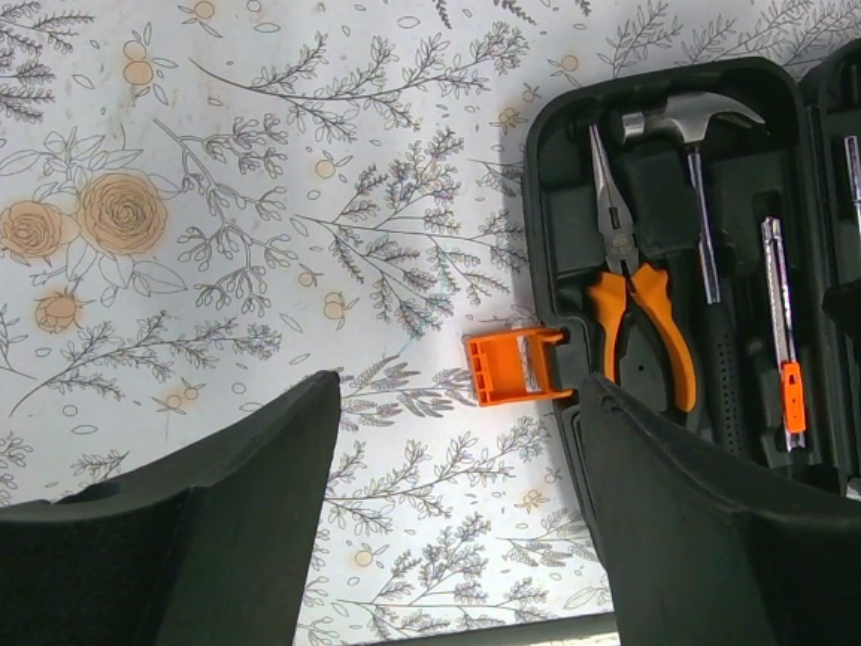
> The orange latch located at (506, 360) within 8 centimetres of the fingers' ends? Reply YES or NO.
NO
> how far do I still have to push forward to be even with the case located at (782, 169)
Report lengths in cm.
15.6 centimetres from the fingertips.
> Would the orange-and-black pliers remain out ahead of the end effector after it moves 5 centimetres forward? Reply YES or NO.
YES
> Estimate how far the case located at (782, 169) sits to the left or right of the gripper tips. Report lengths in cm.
Just about 15.8 centimetres to the right.
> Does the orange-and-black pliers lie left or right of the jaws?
My answer: right.
